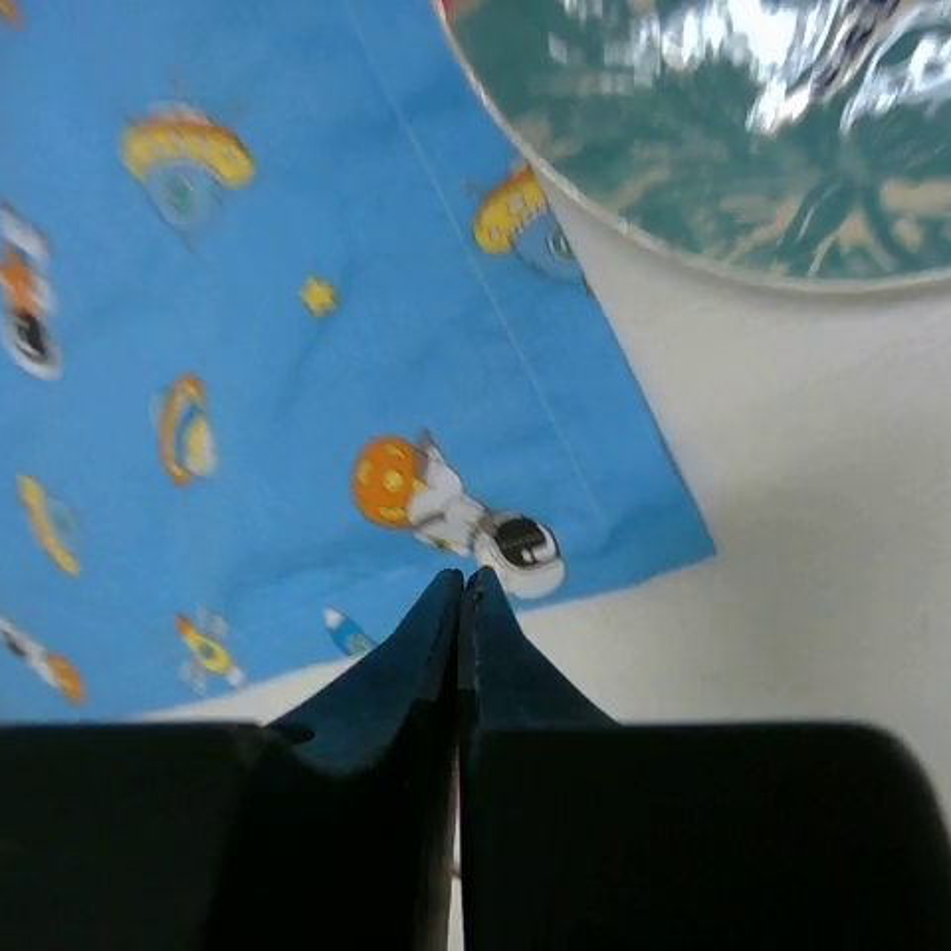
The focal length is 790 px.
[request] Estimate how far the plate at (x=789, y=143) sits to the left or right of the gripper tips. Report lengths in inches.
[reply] right: 3.0 inches
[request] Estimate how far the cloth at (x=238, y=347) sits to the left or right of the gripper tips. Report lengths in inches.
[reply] left: 3.7 inches
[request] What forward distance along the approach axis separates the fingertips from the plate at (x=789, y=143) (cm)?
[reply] 9.9 centimeters
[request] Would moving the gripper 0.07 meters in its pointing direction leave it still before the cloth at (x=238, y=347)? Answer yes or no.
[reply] yes
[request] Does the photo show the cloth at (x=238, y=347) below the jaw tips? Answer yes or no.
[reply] no
